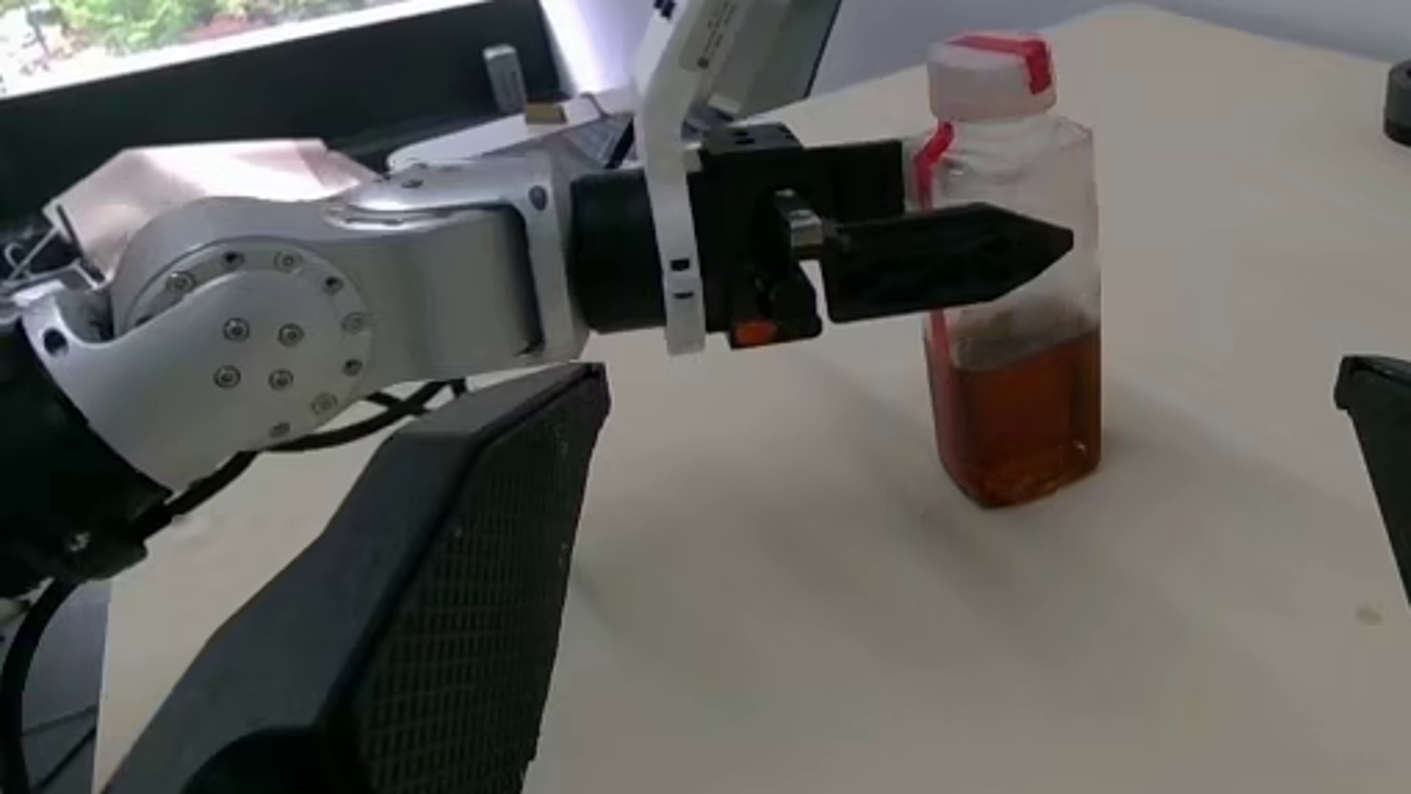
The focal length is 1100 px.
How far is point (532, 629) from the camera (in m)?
0.080
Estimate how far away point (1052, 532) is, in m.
0.359
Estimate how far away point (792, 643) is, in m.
0.329
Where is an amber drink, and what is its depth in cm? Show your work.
Position in the image: (1013, 410)
Edge pixels: (995, 35), (1020, 502)
Apparent size = sqrt((1020 - 995)^2 + (502 - 35)^2) = 468 px
Real size: about 15.6 cm
Distance = focal length * real size / apparent size = 1100 * 15.6 / 468 = 36.7 cm
